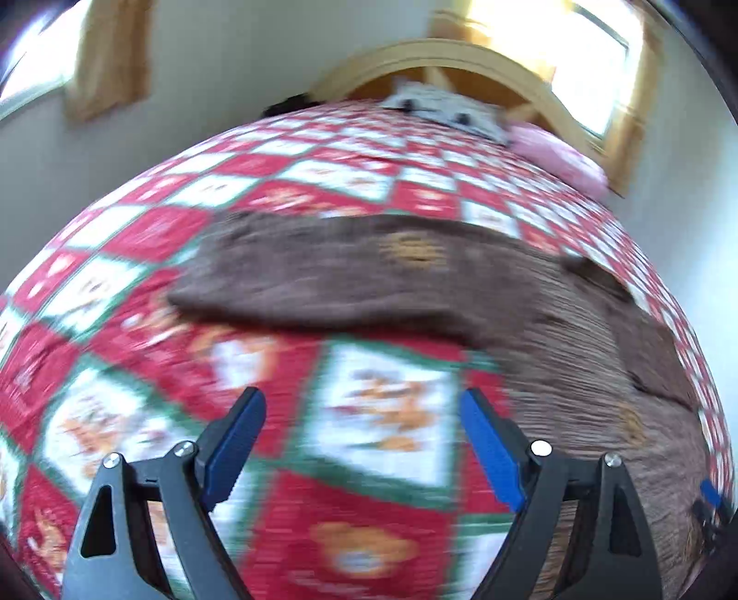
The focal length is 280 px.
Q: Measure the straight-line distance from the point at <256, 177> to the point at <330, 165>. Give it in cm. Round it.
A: 12cm
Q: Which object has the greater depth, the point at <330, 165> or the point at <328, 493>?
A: the point at <330, 165>
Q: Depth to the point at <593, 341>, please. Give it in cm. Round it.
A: 22cm
